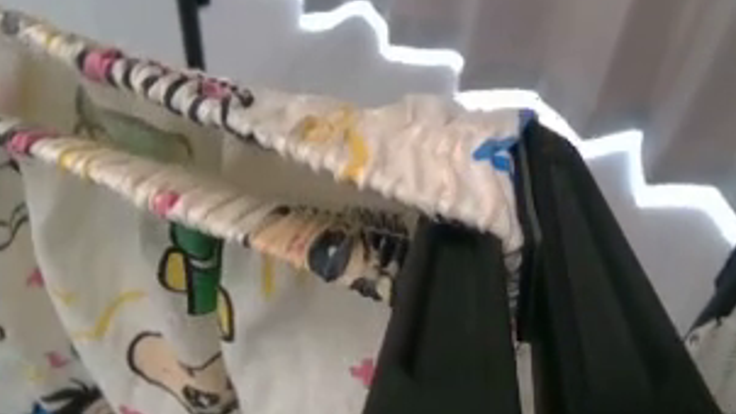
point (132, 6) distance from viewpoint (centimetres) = 166
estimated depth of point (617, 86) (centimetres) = 148
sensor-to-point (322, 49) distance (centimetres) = 162
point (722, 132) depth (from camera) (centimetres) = 145
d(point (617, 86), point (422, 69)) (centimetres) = 39
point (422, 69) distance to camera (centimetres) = 159
